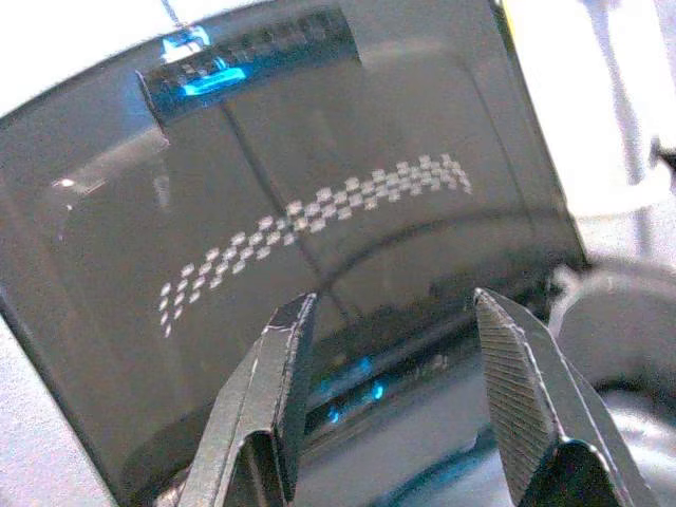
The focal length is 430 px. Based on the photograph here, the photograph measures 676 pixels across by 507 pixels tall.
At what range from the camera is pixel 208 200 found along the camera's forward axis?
298 mm

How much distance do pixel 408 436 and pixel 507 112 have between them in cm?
28.0

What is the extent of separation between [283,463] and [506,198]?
33.6 centimetres

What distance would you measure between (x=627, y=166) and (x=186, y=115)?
403mm

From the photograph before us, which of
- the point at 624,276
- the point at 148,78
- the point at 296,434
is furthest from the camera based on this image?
the point at 624,276

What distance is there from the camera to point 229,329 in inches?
12.41

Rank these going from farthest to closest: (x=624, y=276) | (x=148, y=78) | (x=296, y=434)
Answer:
(x=624, y=276)
(x=148, y=78)
(x=296, y=434)

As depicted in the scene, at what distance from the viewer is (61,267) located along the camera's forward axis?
0.902 ft

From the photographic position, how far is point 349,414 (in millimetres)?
337

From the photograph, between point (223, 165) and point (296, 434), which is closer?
point (296, 434)

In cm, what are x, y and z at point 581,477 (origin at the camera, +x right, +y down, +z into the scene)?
(3.7, 3.5, 6.6)

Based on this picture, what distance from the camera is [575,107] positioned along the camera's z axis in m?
0.397

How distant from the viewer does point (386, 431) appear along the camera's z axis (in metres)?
0.346

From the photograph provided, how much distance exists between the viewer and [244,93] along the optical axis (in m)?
0.294

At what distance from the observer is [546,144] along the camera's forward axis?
0.364 meters

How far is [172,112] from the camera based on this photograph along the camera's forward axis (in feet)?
0.923

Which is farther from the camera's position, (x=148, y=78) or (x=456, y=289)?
(x=456, y=289)

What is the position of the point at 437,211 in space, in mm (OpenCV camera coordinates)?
(79, -33, 354)

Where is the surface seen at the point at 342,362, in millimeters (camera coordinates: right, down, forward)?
(1, 89, 346)

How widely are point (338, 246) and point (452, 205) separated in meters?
0.102

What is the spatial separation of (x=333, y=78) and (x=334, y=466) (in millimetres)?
292

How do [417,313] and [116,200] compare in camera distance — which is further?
[417,313]
